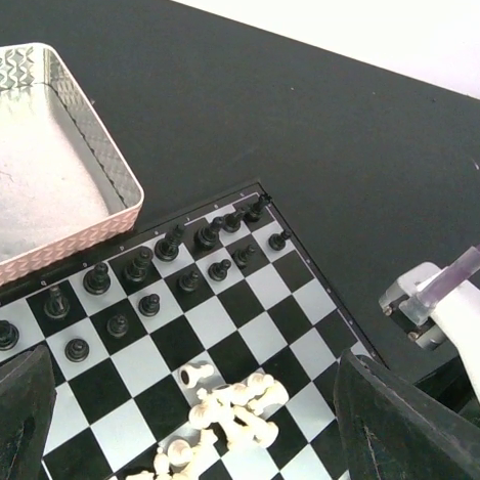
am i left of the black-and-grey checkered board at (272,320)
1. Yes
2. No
1

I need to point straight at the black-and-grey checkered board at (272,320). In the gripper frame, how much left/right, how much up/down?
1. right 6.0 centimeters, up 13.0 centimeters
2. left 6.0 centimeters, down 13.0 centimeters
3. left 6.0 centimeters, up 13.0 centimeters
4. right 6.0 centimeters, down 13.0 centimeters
4

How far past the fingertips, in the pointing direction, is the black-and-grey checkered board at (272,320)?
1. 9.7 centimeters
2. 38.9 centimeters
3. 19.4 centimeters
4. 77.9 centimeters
3

